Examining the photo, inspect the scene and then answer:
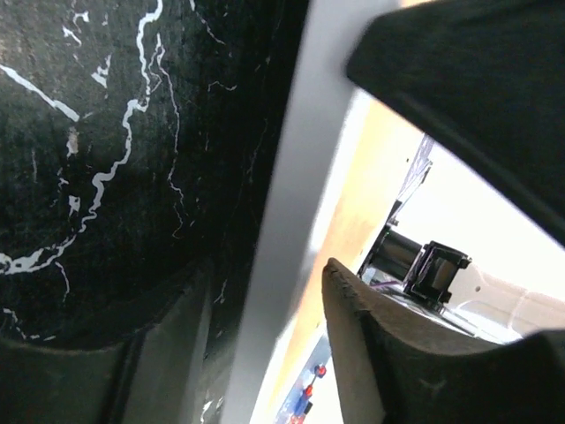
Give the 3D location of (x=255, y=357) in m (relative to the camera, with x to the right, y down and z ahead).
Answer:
(-0.010, 0.055, 0.145)

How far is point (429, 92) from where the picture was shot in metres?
0.07

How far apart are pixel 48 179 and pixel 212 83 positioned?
5.0 cm

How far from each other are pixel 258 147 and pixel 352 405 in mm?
92

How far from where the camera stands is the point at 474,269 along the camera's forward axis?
1.527 ft

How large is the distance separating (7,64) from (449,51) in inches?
2.92

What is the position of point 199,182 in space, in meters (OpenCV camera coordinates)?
(-0.027, -0.009, 0.121)

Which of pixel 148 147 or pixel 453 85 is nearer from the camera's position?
pixel 453 85

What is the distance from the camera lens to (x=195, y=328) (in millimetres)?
114

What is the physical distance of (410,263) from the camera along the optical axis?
0.53 meters

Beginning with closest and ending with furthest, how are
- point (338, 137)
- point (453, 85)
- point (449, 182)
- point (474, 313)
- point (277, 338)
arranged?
point (453, 85), point (338, 137), point (277, 338), point (474, 313), point (449, 182)

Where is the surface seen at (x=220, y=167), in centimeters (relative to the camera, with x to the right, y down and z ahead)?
(-2.1, -1.5, 12.8)

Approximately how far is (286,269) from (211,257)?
4.6 cm

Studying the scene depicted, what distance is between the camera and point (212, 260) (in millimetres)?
154

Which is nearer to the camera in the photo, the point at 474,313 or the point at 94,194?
the point at 94,194

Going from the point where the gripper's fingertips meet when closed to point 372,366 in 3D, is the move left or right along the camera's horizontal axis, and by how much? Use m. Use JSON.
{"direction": "right", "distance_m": 0.024}

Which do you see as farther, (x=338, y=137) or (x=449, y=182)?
(x=449, y=182)

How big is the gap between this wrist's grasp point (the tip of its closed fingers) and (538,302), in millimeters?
369

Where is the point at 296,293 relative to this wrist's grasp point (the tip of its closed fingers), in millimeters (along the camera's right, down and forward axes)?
(11, 7, -26)

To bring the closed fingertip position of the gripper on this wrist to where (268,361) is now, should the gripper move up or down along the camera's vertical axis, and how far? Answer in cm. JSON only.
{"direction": "down", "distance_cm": 3.7}

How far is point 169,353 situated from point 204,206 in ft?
0.19

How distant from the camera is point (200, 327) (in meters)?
0.12

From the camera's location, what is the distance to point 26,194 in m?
0.07

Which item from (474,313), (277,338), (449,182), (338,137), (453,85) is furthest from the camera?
(449,182)

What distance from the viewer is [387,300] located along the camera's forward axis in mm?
98

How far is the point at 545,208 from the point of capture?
0.07m

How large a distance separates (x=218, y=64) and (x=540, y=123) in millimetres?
76
